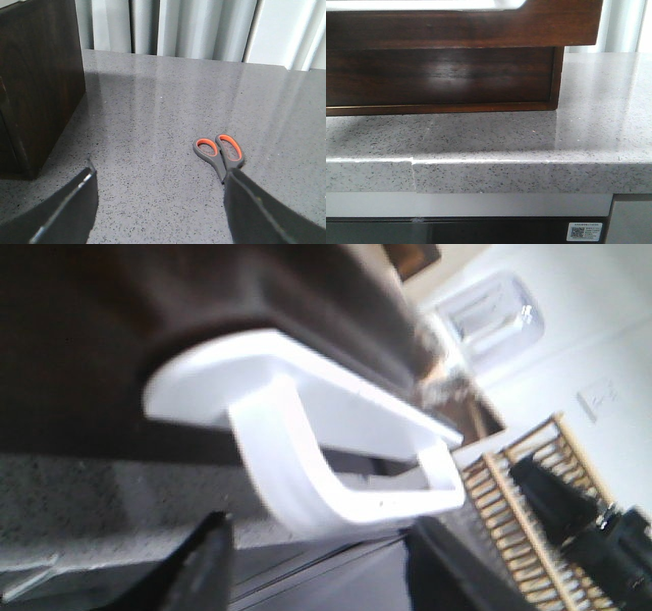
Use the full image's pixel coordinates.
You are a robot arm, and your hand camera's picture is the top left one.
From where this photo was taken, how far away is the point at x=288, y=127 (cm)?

Approximately 48.2 cm

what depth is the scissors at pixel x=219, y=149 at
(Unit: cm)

Approximately 40.1 cm

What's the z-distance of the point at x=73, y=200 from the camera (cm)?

Approximately 8.3 cm

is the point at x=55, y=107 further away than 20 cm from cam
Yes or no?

Yes

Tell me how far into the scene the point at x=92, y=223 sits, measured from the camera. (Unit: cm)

Approximately 10.2 cm

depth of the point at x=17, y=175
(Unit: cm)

Approximately 33.0 cm

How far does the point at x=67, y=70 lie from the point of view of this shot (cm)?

Approximately 42.2 cm

